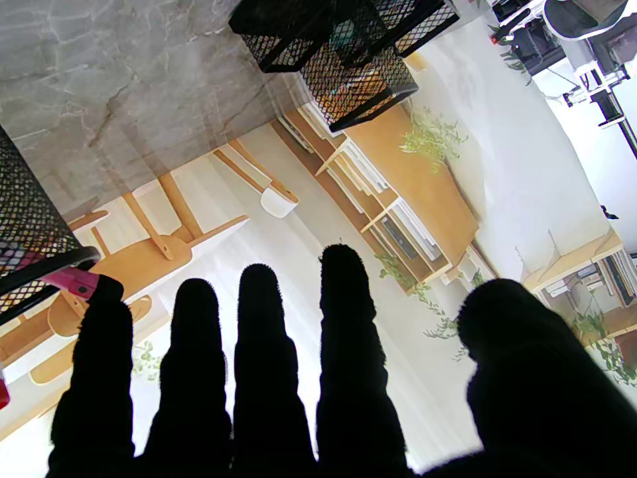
how far the spot at (58, 55) from the spot at (158, 196)
Give it in centimetres. Use a full sentence. Answer: As the crow flies, the spot at (58, 55) to the spot at (158, 196) is 30.6 centimetres.
distance camera the spot at (437, 174)
Give it in centimetres. Use a full sentence. Answer: The distance between the lens and the spot at (437, 174) is 68.0 centimetres.
Say which is more distant from the camera: the spot at (616, 340) or the spot at (607, 166). Use a full sentence. Answer: Comparing the spot at (607, 166) and the spot at (616, 340), the more distant object is the spot at (607, 166).
Is it the spot at (602, 181) or the spot at (58, 55) that's farther from the camera? Use a full sentence. Answer: Of the spot at (602, 181) and the spot at (58, 55), the one sitting further away is the spot at (602, 181).
